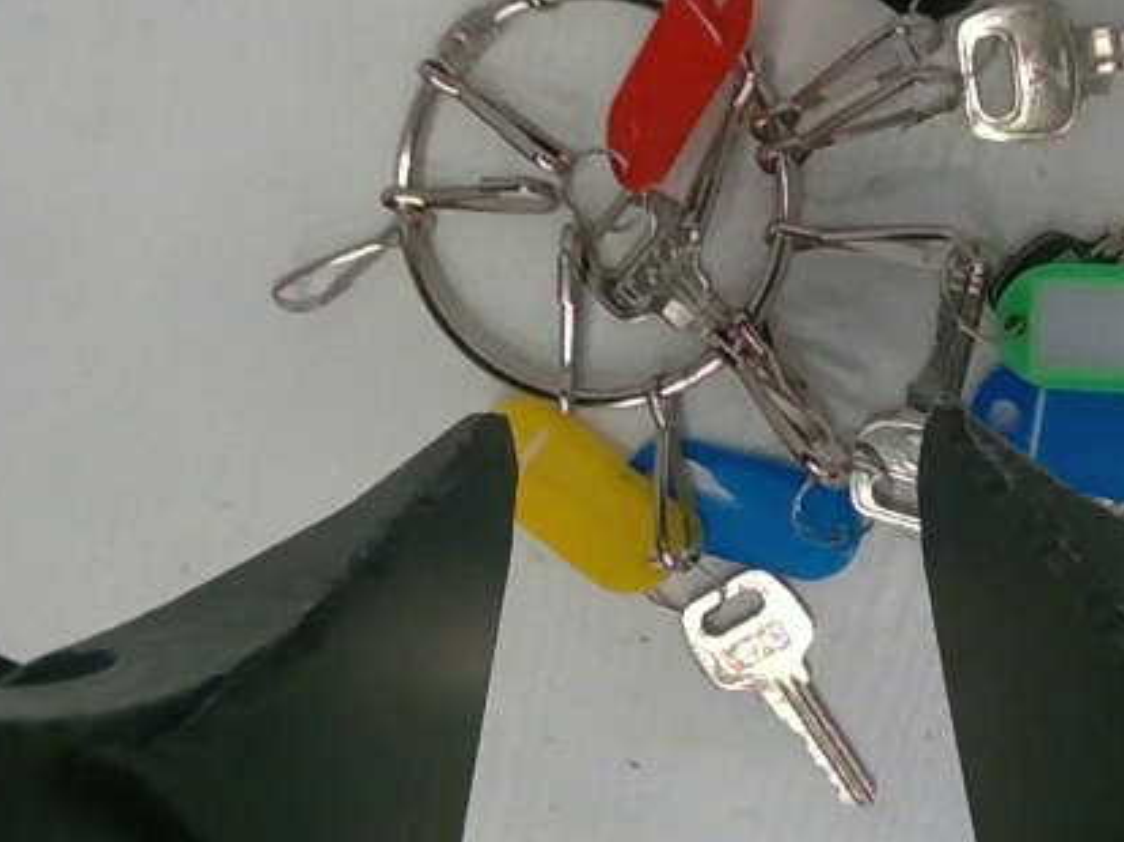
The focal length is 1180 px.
The arm sets a ruler down so it separates the yellow tag at x=582, y=498 from the blue-tagged key at x=783, y=522. Which side of the ruler is the blue-tagged key at x=783, y=522 on in the image, right or left?
Right.
If you cut the photo in half but wanted to keep the blue-tagged key at x=783, y=522, which half would you keep, left or right?
Right.
